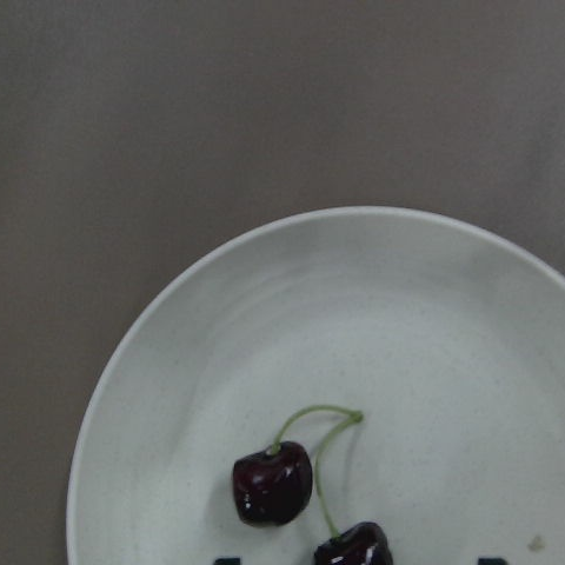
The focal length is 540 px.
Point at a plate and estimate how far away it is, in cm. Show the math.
Location: (512, 440)
Endpoints: (376, 207), (376, 520)
Span in the image = 520 - 207 = 313 px
Real span ≈ 11.2 cm
Distance = focal length * real span / span in the image = 540 * 11.2 / 313 = 19.3 cm
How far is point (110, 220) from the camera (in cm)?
23.4
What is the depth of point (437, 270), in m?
0.201
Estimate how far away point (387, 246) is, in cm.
20.1
